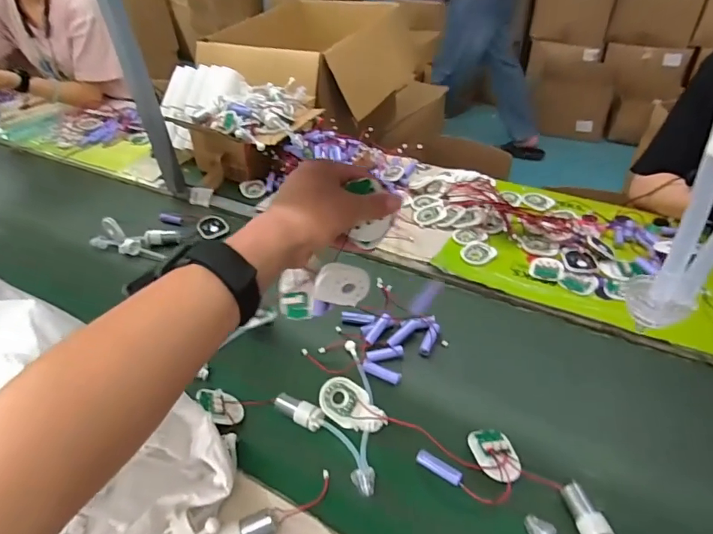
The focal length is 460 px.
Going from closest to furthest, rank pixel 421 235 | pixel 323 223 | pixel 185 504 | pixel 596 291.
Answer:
pixel 323 223 < pixel 185 504 < pixel 596 291 < pixel 421 235

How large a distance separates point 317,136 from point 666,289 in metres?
0.933

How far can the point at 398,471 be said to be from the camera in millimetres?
506

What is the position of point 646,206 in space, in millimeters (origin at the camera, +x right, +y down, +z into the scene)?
(553, -115, 886)

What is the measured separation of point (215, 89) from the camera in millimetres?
1123

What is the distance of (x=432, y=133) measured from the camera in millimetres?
2549

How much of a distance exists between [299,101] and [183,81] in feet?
0.995

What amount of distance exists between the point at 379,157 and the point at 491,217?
12.04 inches

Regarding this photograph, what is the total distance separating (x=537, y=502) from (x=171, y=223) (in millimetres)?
799

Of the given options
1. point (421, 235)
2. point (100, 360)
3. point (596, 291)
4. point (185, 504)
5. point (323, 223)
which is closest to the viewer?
point (100, 360)

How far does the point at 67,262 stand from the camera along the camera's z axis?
0.852 m

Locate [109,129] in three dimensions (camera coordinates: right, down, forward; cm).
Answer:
(-71.0, -39.5, 133.4)

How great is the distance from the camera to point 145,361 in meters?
0.262

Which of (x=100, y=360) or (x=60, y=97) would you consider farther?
(x=60, y=97)

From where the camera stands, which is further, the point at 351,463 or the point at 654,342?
the point at 654,342

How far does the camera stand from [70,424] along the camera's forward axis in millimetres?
232

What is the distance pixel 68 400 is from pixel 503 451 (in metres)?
0.432

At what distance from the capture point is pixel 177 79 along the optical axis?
114.6cm

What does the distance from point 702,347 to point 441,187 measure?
0.507m

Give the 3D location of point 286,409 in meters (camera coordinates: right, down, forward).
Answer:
(-0.084, 0.172, 0.559)

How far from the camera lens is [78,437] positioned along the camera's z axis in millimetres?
235

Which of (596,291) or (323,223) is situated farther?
(596,291)

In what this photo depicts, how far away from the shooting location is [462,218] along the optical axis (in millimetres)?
859
